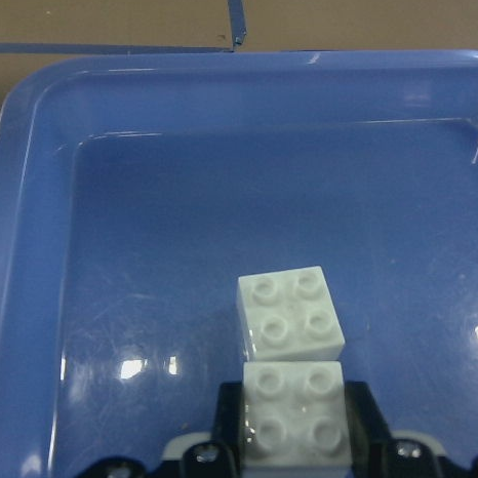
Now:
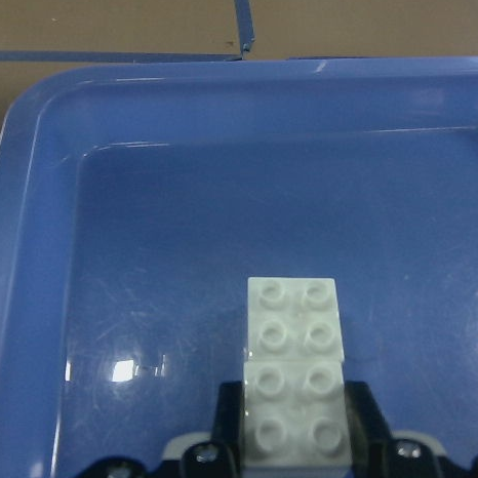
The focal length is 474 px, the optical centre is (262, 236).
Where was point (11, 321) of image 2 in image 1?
[11, 301]
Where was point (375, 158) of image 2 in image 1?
[364, 148]
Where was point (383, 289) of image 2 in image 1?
[370, 273]
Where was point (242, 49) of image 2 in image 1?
[234, 42]
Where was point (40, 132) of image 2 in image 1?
[37, 121]
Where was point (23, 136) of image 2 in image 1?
[20, 125]
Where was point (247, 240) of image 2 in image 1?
[239, 226]
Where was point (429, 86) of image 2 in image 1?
[416, 78]
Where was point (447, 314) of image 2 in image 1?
[432, 296]
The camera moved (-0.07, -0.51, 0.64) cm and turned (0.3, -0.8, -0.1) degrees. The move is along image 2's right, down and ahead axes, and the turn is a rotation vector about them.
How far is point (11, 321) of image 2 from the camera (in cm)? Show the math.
Same point in image 1: (11, 301)
Lens distortion: small
Without the rotation = (11, 301) rotated by (-0.3, 0.8, 0.1) degrees = (19, 303)
Parallax in y = 303 - 321 = -18 px
Pixels from centre = 303 - 236 = 67 px
Depth = (focal length × move down - pixels from centre × move ahead) / parallax = (474 × (-0.51) - 67 × 0.64) / (-18) = (-241.74 - 42.88) / (-18) = -284.62 / (-18) = 15.8 cm
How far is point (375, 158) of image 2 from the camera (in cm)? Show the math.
Same point in image 1: (364, 148)
Lens distortion: small
Without the rotation = (364, 148) rotated by (-0.3, 0.8, 0.1) degrees = (371, 150)
Parallax in y = 150 - 158 = -8 px, too small to triangulate
Estimated depth ≈ 24.2 cm
